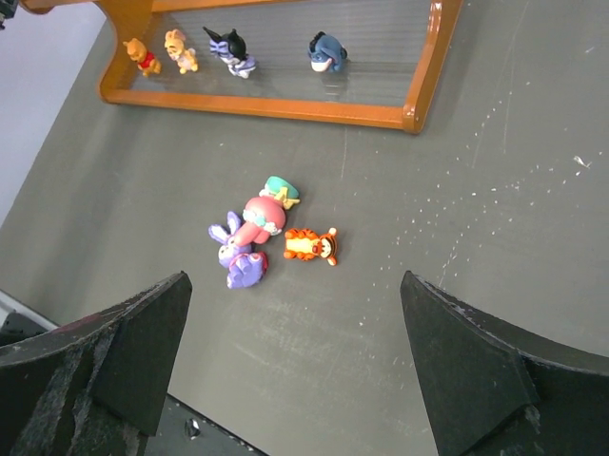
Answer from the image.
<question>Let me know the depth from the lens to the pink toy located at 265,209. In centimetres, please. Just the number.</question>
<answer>35.8</answer>
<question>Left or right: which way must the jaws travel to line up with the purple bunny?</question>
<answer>left</answer>
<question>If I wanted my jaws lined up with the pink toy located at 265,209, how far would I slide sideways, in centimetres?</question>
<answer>3.3 left</answer>
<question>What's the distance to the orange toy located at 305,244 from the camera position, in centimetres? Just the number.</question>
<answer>34.5</answer>
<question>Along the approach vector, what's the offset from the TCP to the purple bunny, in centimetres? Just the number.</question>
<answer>12.1</answer>
